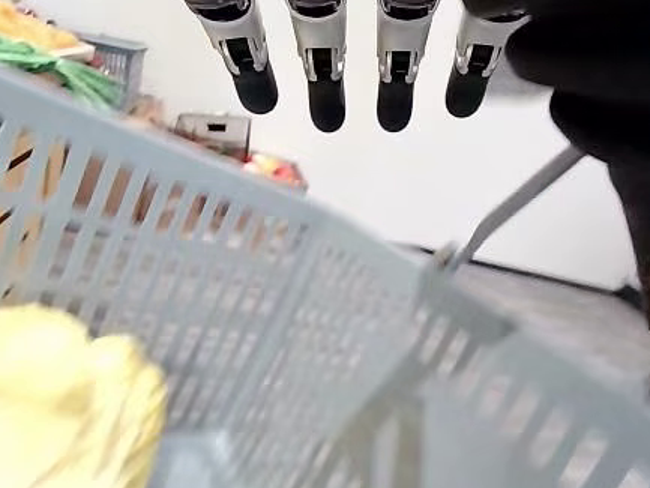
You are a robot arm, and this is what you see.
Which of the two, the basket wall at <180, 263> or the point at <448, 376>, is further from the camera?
The basket wall at <180, 263> is the more distant one.
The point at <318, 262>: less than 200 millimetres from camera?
no
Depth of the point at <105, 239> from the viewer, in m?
The point at <105, 239> sits about 0.285 metres away.
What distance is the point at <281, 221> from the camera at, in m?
Estimated at 0.322 metres.
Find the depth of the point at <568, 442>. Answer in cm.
Close to 17.2 centimetres.
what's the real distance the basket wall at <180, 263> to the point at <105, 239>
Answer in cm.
Just about 4.5 centimetres.
